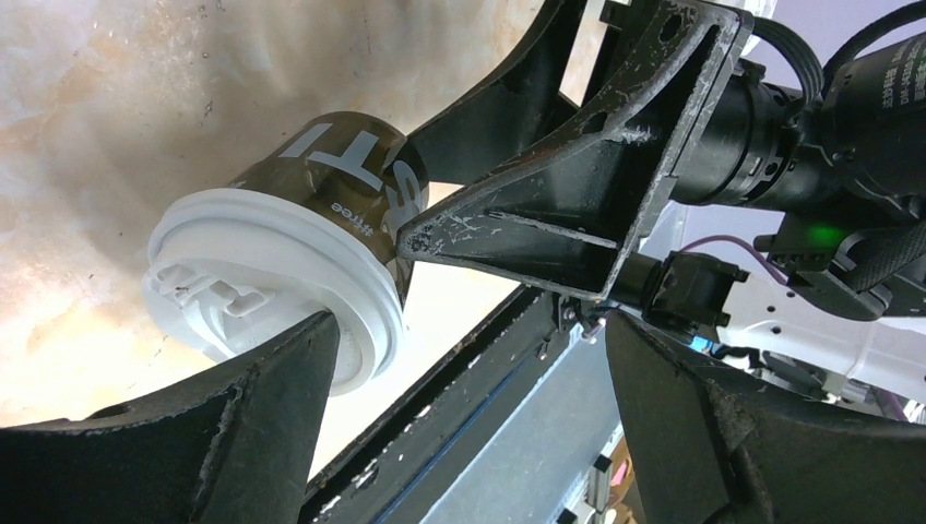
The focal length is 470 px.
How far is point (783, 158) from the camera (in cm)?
19.1
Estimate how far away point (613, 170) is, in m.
0.158
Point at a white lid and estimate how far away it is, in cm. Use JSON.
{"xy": [256, 264], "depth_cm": 13.0}
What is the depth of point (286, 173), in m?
0.149
